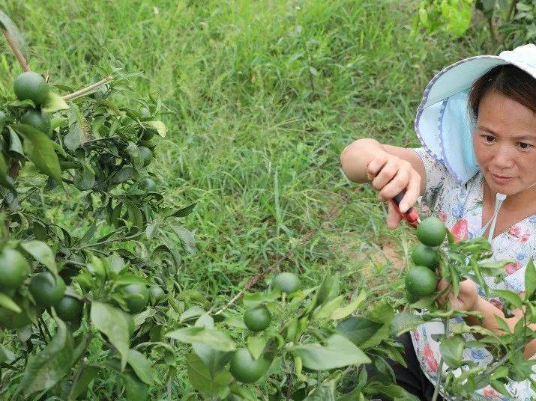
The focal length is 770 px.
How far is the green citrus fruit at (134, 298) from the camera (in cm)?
106.7
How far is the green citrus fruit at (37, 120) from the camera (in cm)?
115.4
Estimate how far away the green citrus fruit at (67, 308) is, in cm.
103.2
